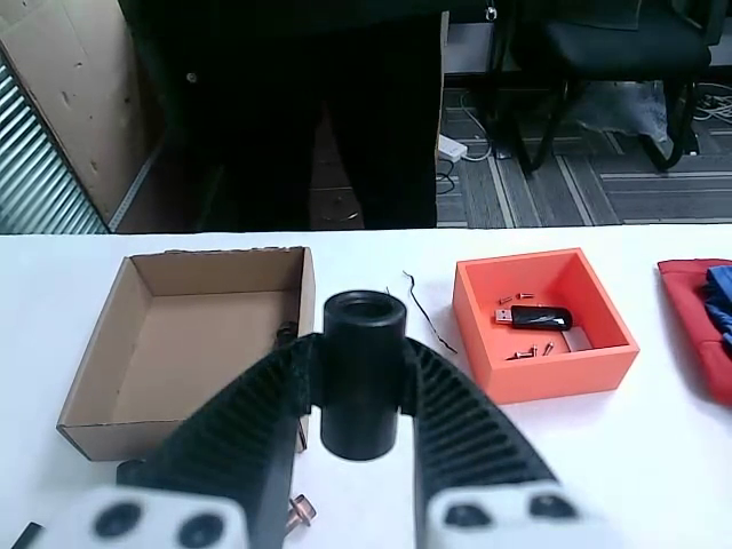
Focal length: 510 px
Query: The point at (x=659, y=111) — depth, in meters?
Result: 1.719 m
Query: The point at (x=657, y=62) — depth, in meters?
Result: 1.346 m
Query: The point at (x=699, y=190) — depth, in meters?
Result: 1.495 m
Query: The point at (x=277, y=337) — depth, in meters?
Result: 0.403 m
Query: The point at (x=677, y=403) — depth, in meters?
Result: 0.364 m
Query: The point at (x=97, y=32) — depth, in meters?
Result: 1.163 m
